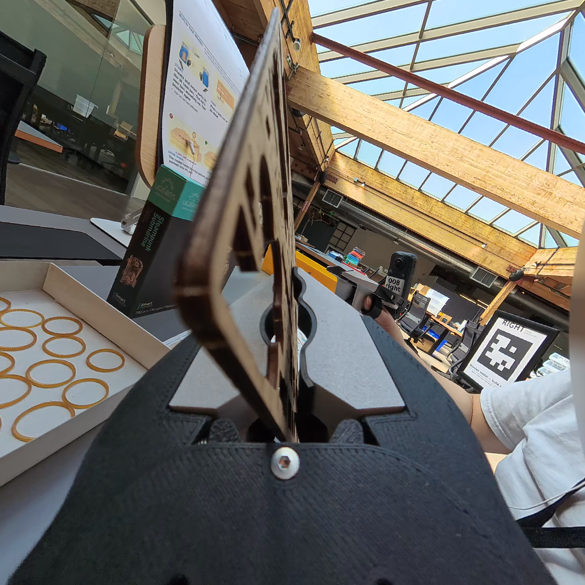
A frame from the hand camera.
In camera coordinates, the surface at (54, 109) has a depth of 307 cm.
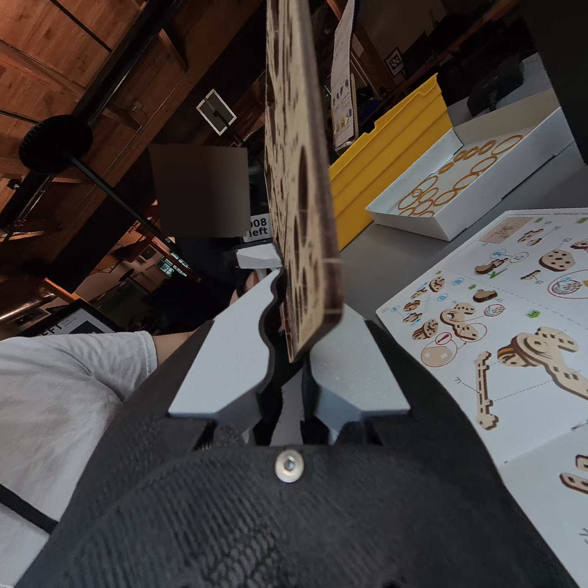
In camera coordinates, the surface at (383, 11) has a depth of 394 cm.
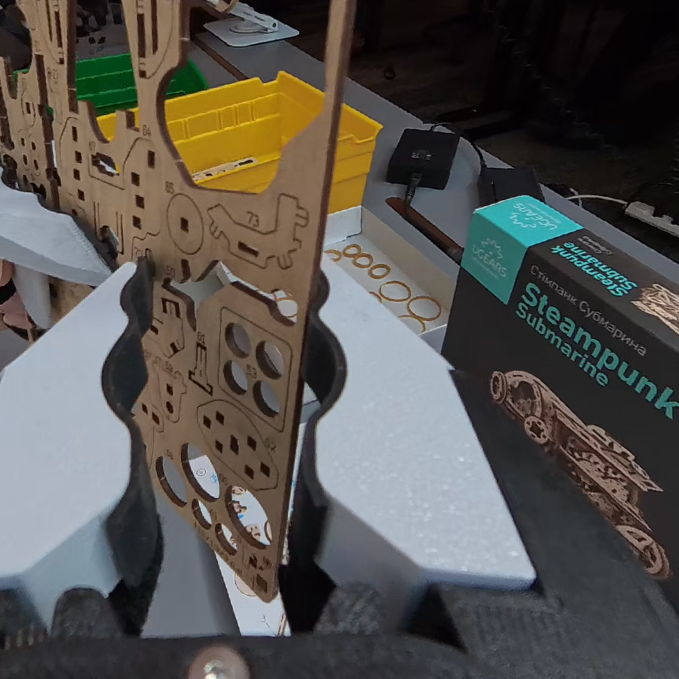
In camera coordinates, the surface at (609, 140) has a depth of 240 cm.
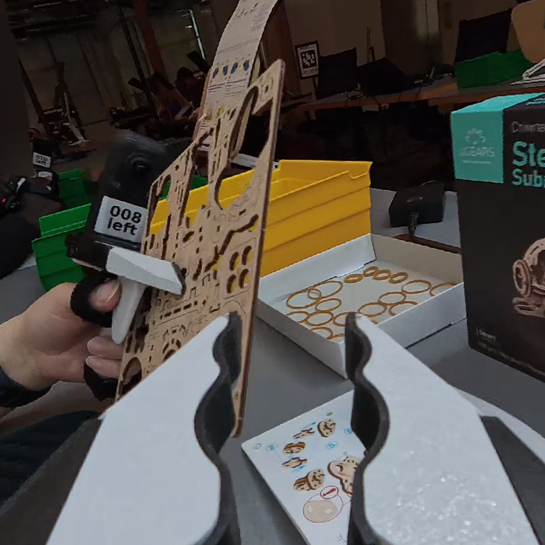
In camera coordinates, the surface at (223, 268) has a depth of 24 cm.
